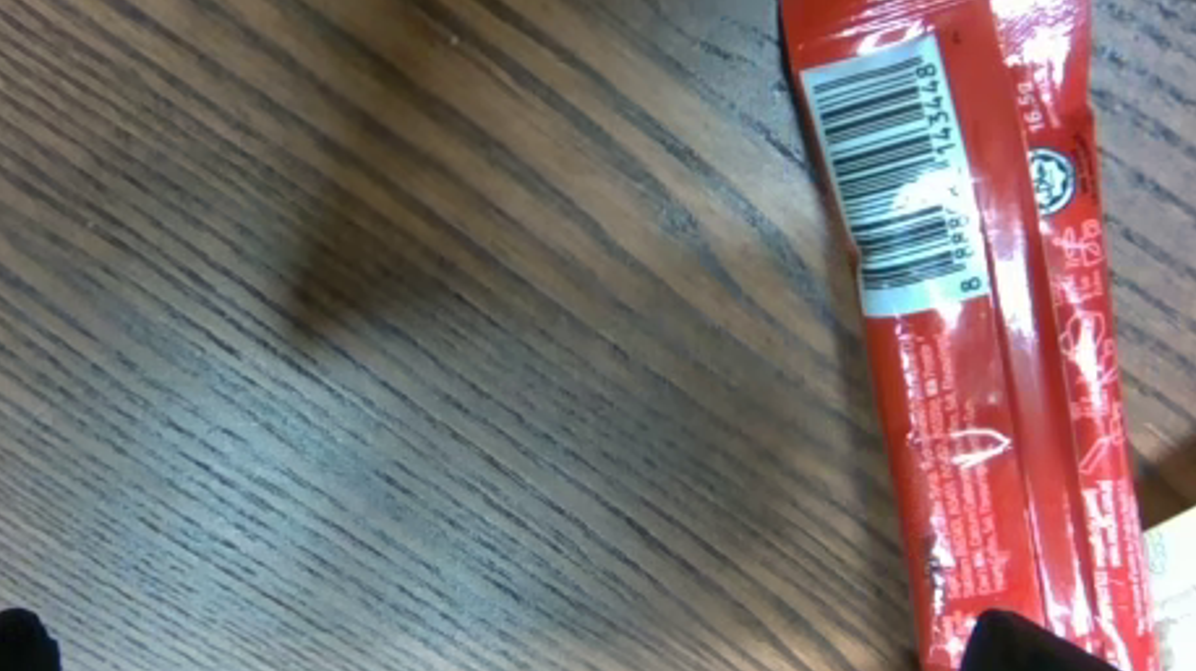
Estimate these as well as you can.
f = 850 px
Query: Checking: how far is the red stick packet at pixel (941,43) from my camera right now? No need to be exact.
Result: about 10 cm
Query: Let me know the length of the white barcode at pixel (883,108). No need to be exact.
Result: about 3 cm
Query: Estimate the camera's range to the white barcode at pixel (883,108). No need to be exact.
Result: about 10 cm
